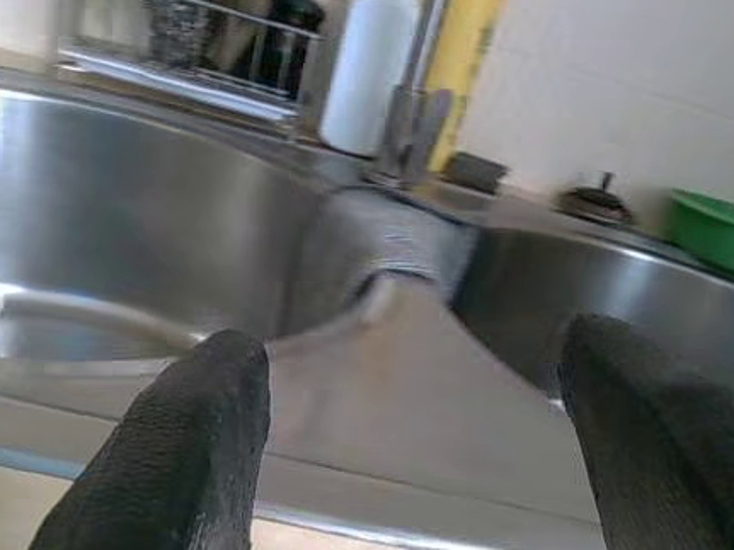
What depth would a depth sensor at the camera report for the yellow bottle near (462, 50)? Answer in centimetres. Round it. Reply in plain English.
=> It's about 57 cm away.
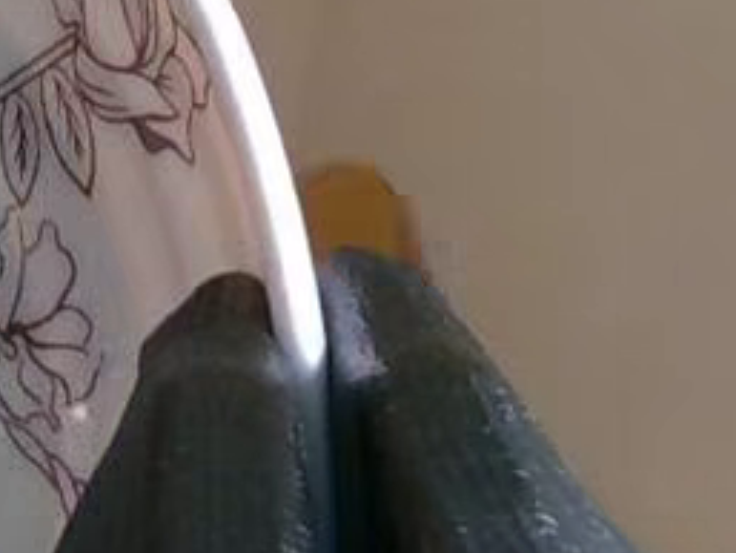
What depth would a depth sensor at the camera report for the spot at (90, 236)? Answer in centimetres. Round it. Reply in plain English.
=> It's about 11 cm away.
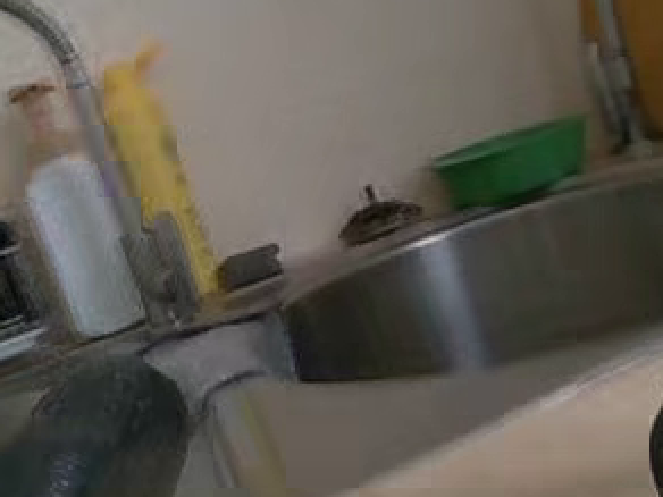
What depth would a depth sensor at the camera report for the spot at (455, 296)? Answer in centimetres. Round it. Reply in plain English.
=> It's about 71 cm away.
